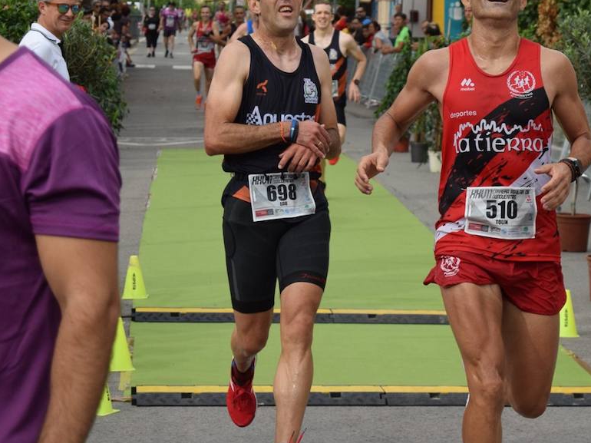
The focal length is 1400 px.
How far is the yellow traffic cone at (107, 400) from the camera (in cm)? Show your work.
Edge pixels: (105, 386), (116, 412)
Real span ≈ 13.4 cm
Apparent span = √((116 − 105)² + (412 − 386)²) = 28 px
Depth = focal length × real span / apparent span = 1400 × 13.4 / 28 = 670.0 cm
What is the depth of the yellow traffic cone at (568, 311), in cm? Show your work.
Edge pixels: (566, 289), (575, 338)
Real span ≈ 29.8 cm
Apparent span = √((575 − 566)² + (338 − 289)²) = 50 px
Depth = focal length × real span / apparent span = 1400 × 29.8 / 50 = 834.4 cm
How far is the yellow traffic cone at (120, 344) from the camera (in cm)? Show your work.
Edge pixels: (119, 317), (129, 372)
Real span ≈ 28.4 cm
Apparent span = √((129 − 119)² + (372 − 317)²) = 56 px
Depth = focal length × real span / apparent span = 1400 × 28.4 / 56 = 710.0 cm
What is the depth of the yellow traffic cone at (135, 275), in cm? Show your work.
Edge pixels: (135, 255), (135, 300)
Real span ≈ 29.8 cm
Apparent span = 300 − 255 = 45 px
Depth = focal length × real span / apparent span = 1400 × 29.8 / 45 = 927.1 cm
